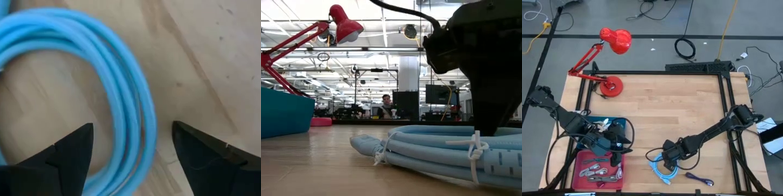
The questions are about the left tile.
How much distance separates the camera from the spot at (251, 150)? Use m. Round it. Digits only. 0.09
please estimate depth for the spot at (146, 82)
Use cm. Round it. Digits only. 9
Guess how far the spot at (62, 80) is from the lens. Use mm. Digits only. 99
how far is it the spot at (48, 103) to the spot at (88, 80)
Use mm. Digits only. 31
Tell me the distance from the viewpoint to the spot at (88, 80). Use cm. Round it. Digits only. 10
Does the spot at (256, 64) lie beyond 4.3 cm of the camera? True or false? true
